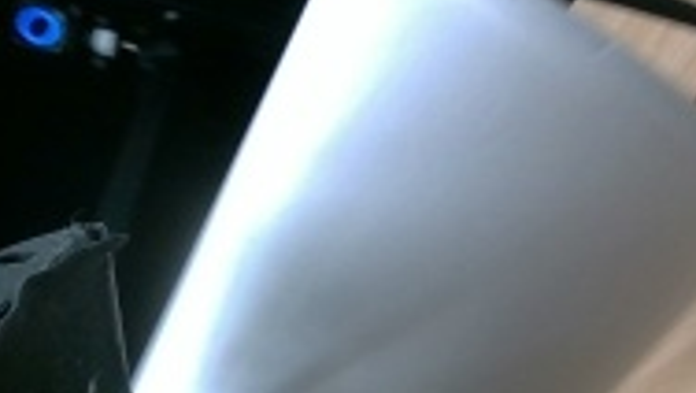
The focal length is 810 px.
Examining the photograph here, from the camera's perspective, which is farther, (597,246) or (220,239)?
(220,239)

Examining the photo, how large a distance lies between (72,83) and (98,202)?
0.216 metres

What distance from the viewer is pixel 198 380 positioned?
0.105 metres

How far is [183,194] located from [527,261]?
1376 mm

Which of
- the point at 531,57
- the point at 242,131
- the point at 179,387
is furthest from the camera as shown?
the point at 242,131

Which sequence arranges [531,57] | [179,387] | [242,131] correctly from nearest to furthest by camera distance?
[531,57] < [179,387] < [242,131]

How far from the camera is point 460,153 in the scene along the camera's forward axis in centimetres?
8.8

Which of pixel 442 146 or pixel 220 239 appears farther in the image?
pixel 220 239

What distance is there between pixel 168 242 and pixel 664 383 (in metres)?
1.164

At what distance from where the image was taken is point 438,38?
0.087 m

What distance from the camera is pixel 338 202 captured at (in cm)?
9.5

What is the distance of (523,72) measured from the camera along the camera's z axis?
8.4cm

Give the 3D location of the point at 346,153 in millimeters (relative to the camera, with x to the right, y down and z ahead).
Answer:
(0, -5, 95)

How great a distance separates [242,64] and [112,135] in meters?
0.257

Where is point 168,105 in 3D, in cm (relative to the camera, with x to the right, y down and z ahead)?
(-30.7, -15.8, 145.8)

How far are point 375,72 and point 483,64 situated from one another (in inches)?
0.52

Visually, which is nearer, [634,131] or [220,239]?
[634,131]

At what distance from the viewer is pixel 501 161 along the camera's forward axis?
0.284ft

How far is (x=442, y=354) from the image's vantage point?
3.70 inches

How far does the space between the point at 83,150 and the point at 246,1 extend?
389mm

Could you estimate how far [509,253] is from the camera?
0.090 metres

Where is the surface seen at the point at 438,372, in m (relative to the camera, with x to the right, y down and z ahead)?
(0.011, 0.021, 0.095)

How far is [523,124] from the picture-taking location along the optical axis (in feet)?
0.279
